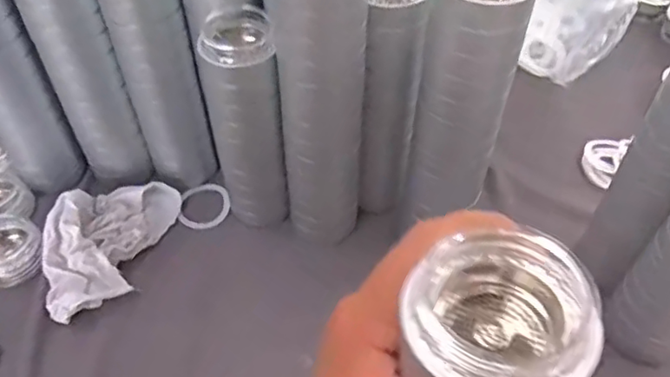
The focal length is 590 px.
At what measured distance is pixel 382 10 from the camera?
16.59 inches

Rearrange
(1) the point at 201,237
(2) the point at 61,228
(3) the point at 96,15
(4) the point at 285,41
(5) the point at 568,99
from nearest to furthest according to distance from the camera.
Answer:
(4) the point at 285,41, (3) the point at 96,15, (2) the point at 61,228, (1) the point at 201,237, (5) the point at 568,99

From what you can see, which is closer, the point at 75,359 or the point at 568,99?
the point at 75,359

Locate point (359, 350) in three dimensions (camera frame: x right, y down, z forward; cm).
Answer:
(1.0, 6.2, 22.6)

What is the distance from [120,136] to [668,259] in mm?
479

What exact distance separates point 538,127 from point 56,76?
48.8 centimetres

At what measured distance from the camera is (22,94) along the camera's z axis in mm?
517

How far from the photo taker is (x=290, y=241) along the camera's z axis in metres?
0.555

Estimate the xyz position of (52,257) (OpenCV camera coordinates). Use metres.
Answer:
(-0.247, 0.060, 0.514)

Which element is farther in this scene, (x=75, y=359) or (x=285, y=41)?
(x=75, y=359)

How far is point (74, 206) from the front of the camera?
526 millimetres

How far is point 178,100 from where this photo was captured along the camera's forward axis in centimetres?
53.2

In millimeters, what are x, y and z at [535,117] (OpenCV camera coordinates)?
(227, -80, 664)

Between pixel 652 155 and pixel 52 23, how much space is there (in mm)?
460

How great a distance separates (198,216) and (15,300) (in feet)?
0.578

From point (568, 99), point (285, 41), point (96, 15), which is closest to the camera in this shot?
point (285, 41)

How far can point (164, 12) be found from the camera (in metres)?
0.469

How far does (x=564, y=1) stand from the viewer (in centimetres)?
74.7

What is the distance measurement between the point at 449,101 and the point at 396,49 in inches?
2.37

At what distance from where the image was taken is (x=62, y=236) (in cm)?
51.3

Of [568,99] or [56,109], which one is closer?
[56,109]

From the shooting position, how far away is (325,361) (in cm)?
24.0

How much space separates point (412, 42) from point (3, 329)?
424 millimetres
